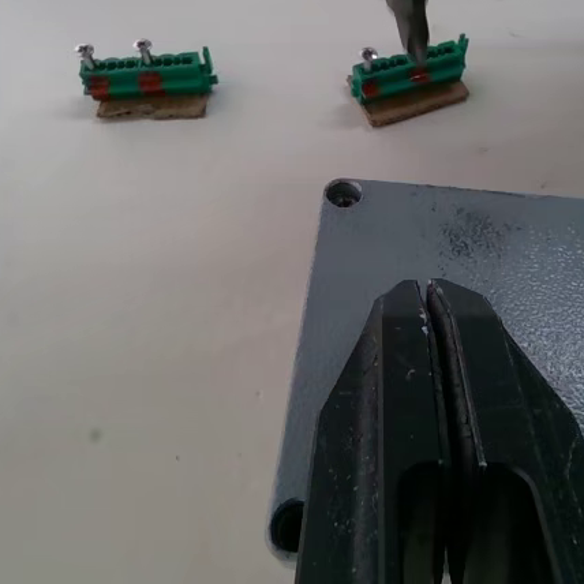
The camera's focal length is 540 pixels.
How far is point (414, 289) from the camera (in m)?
0.10
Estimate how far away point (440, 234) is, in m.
0.11
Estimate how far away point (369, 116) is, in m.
0.21
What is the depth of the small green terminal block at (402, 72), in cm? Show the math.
True size ≈ 4.6 cm
Endpoints: (351, 86), (464, 56)
Size in pixels = sqrt((464 - 351)^2 + (86 - 56)^2) = 117 px
Distance = focal length * true size / size in pixels = 540 * 4.6 / 117 = 21.2 cm
